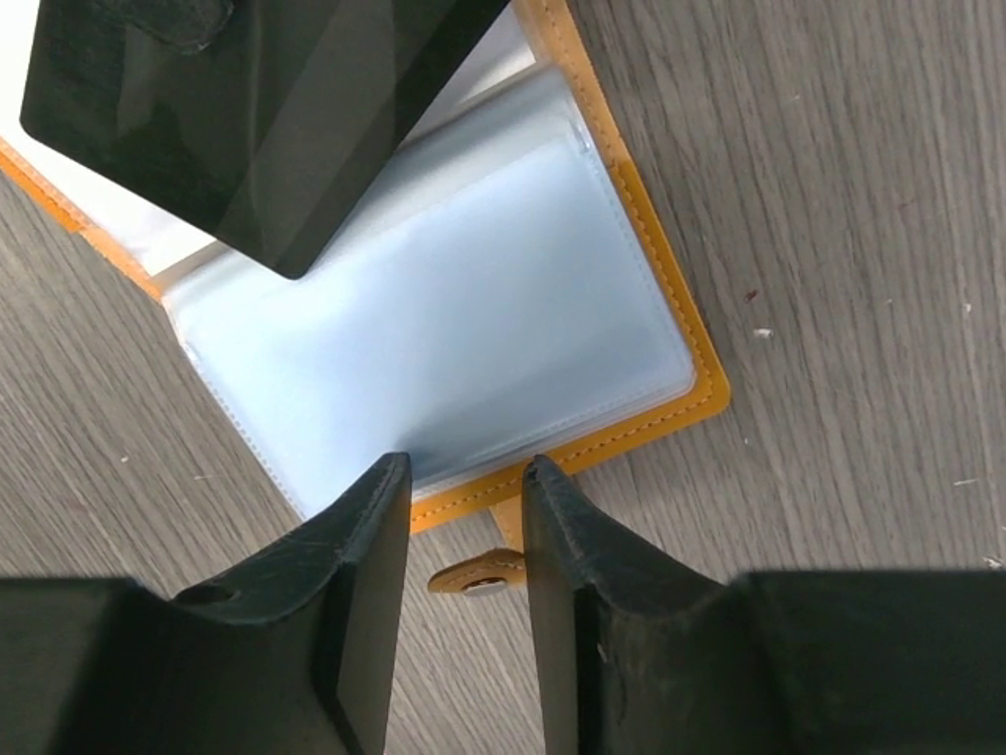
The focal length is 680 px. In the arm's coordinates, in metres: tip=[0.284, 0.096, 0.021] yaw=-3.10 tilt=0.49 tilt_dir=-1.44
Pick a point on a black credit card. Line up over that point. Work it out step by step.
Black credit card: at (241, 106)
Spot straight below the gripper: (462, 468)
Gap right in the image ≈ -0.035 m
Gap up in the image ≈ 0.074 m
Image right, in the arm's axes = (cos(yaw), sin(yaw)) = (cos(-3.10), sin(-3.10)) = (-0.999, -0.042)
Image up, in the arm's axes = (-sin(yaw), cos(yaw)) = (0.042, -0.999)
Move = gap right × image right + gap up × image up = -0.035 × (-0.999, -0.042) + 0.074 × (0.042, -0.999) = (0.038, -0.072) m
Target = tip + move = (0.284, 0.096) + (0.038, -0.072) = (0.322, 0.024) m
Distance to move = √(0.038² + (-0.072)²) = 0.081 m
Lined up already (within 0.02 m)? 0.081 ≥ 0.02, so no
